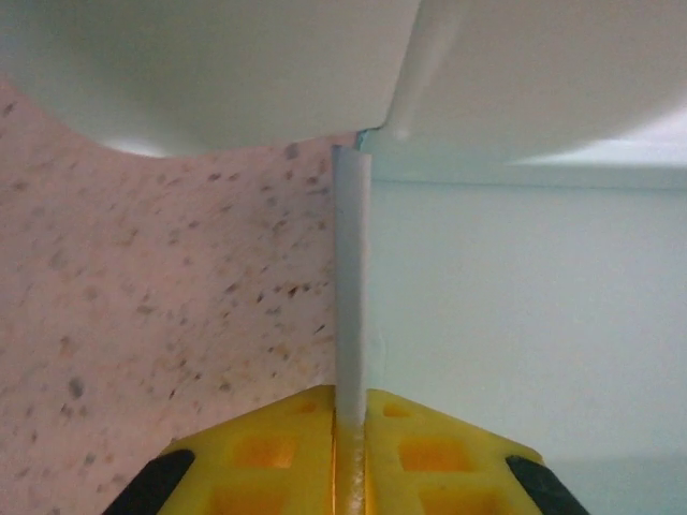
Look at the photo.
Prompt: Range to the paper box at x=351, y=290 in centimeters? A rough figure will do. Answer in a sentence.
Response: From the lens, the paper box at x=351, y=290 is about 7 centimeters away.

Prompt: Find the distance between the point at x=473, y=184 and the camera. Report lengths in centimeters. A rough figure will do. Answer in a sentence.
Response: Along the camera's viewing axis, the point at x=473, y=184 is 11 centimeters out.

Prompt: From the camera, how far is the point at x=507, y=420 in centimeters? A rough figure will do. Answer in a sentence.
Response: The point at x=507, y=420 sits 12 centimeters from the camera.

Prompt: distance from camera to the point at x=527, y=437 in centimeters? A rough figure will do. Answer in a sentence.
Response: From the viewpoint of this photo, the point at x=527, y=437 is 12 centimeters away.

